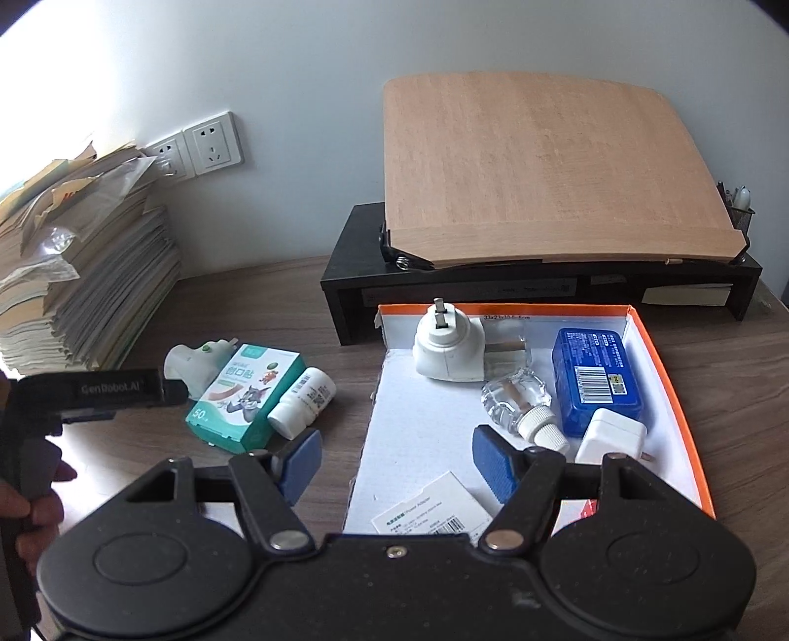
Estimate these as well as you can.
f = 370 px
Suppose I flip the picture like a mirror. Where does the leaflet land relative to the white charger: left or right?
right
Which side border of the image, left or right, has more space between it and the white charger?
left
Which of the leaflet or the white adapter sits with a smaller gap to the image's upper border?
the white adapter
If the photo were rotated a quarter turn clockwise, would the tilted wooden board located at (542, 173) end up nearer the top or bottom?
bottom
Someone facing the camera is told to glance toward the blue box located at (596, 379). With 12 o'clock straight ahead, should they glance nearer 9 o'clock or 3 o'clock?
9 o'clock
